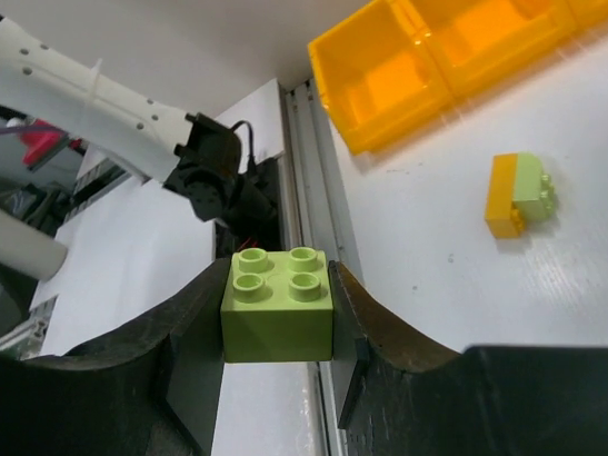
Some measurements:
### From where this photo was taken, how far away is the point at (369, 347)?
7.8 cm

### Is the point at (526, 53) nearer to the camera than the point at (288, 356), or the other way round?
The point at (288, 356)

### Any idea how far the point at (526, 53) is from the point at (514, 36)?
2.2 cm

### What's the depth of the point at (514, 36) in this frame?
40.9 cm

